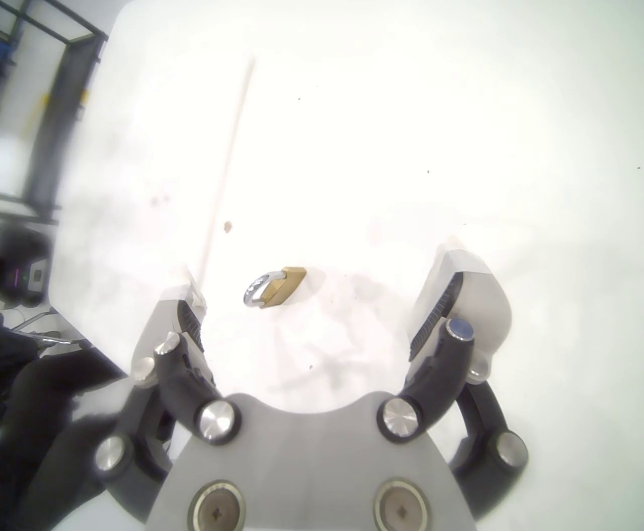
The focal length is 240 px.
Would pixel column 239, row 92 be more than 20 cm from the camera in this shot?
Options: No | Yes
Yes
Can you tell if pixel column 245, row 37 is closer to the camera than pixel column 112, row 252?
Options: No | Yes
Yes
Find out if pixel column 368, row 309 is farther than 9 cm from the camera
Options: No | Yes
Yes
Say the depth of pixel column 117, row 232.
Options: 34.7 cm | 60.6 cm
34.7 cm
